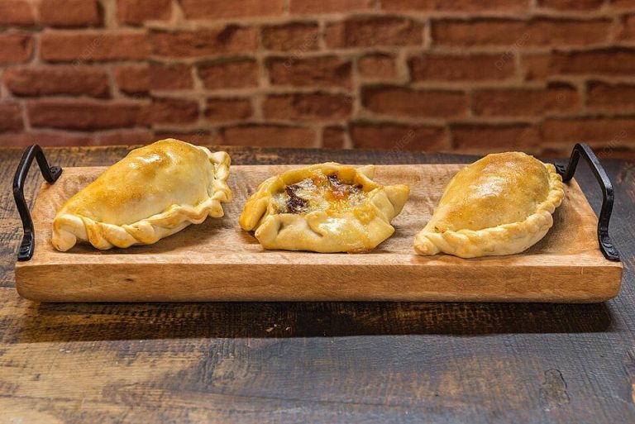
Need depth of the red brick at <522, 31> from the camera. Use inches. roughly 47.2 in
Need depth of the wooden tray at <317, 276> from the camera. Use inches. roughly 30.7 in
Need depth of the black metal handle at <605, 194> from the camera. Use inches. roughly 31.9 in
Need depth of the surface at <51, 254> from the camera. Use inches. roughly 31.3 in
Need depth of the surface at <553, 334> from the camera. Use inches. roughly 30.5 in
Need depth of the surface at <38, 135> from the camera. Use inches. roughly 49.9 in
